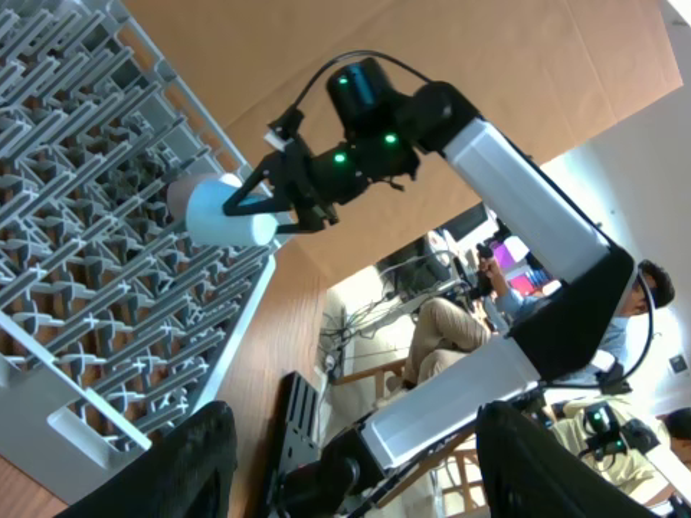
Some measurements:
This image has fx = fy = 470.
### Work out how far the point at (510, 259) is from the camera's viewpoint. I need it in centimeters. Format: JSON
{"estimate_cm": 287.5}

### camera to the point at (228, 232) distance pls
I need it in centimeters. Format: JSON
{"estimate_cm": 52.9}

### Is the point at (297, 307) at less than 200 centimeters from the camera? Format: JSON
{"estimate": true}

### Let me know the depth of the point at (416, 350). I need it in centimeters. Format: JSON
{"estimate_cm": 225.7}

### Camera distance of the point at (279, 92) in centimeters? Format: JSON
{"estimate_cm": 86.4}

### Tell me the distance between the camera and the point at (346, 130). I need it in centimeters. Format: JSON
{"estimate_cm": 51.7}

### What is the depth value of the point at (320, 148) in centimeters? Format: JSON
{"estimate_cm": 90.9}

